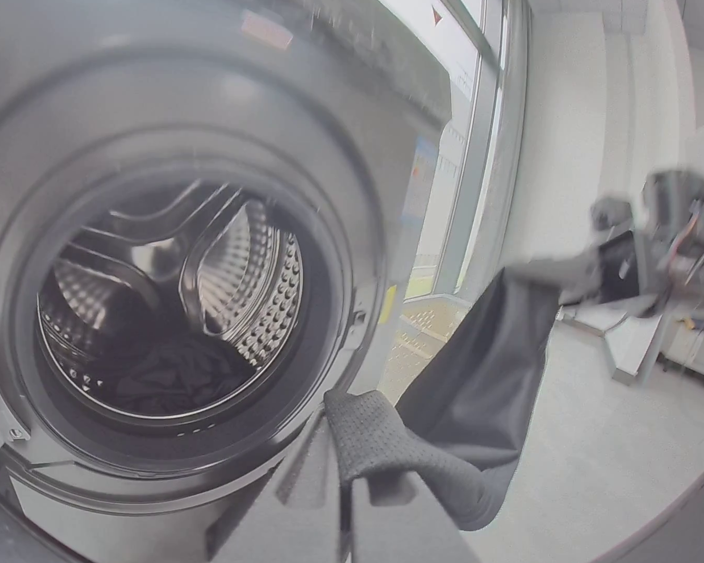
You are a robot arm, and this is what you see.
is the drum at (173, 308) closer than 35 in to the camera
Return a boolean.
true

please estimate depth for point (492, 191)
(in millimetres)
about 1885 mm

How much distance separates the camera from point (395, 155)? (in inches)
about 11.3 in

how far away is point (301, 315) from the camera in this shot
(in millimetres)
about 347 mm

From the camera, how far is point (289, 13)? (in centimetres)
about 14.0 cm

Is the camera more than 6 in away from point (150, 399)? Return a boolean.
true

